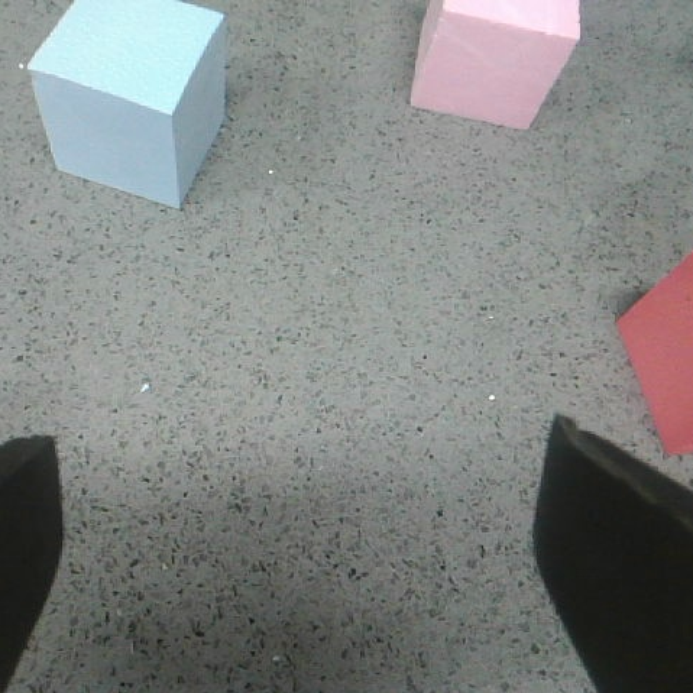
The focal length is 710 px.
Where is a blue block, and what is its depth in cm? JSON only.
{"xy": [126, 71], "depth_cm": 27.8}
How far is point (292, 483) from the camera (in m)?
0.269
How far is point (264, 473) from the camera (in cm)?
27.0
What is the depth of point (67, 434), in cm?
26.9
